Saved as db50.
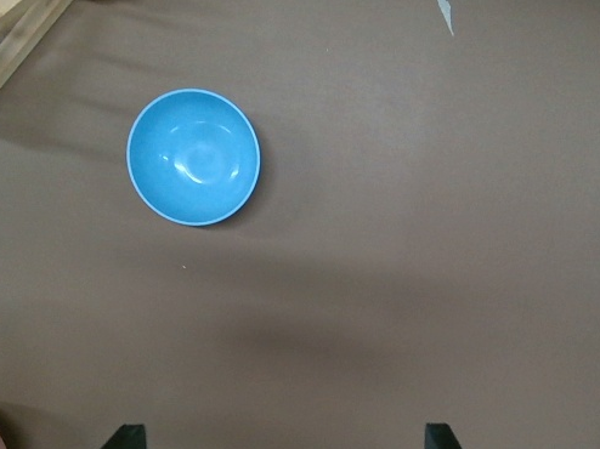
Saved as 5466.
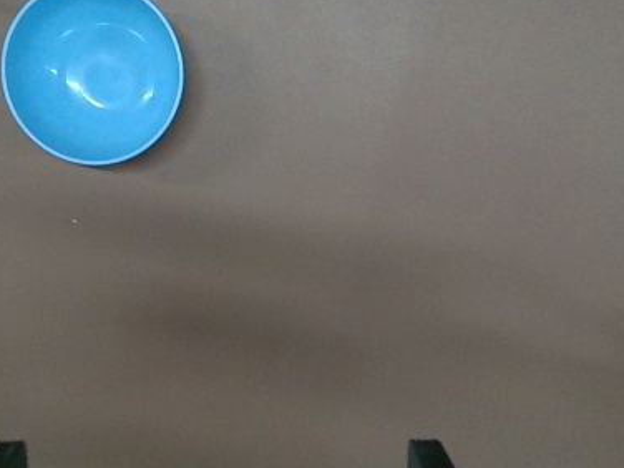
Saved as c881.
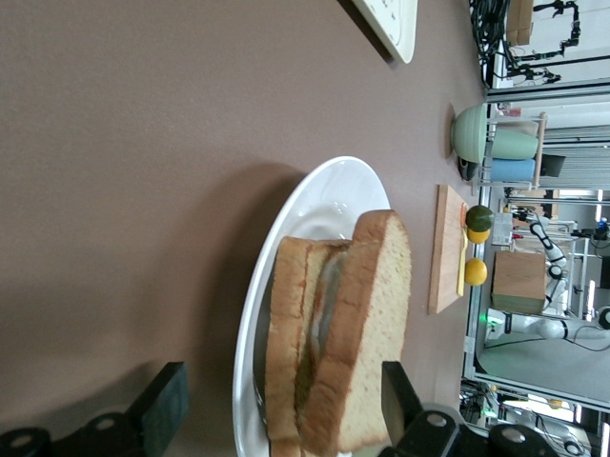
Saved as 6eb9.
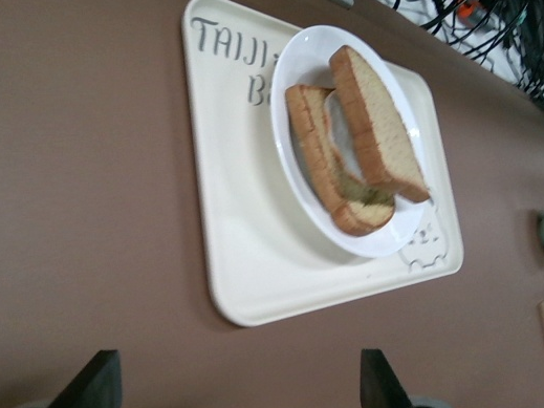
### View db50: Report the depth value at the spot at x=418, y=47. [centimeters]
50.2

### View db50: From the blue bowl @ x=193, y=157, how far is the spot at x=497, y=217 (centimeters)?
33.9

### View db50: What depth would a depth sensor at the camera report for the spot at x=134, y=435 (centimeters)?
13.9

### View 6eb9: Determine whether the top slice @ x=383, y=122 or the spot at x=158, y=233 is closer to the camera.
spot at x=158, y=233

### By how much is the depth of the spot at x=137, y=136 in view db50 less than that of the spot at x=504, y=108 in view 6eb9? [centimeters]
29.6

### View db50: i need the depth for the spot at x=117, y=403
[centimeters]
56.3

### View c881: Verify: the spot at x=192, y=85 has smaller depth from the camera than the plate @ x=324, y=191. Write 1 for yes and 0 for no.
1

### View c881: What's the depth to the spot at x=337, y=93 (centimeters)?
28.6

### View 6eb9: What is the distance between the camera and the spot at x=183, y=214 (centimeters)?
28.4

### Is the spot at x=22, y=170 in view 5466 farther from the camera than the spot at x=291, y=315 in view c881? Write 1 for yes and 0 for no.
1

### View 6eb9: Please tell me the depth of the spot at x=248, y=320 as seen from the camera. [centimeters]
29.5

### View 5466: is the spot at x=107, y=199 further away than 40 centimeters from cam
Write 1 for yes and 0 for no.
1

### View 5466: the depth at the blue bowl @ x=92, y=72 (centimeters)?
49.0

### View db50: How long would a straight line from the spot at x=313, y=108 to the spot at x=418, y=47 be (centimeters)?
12.6

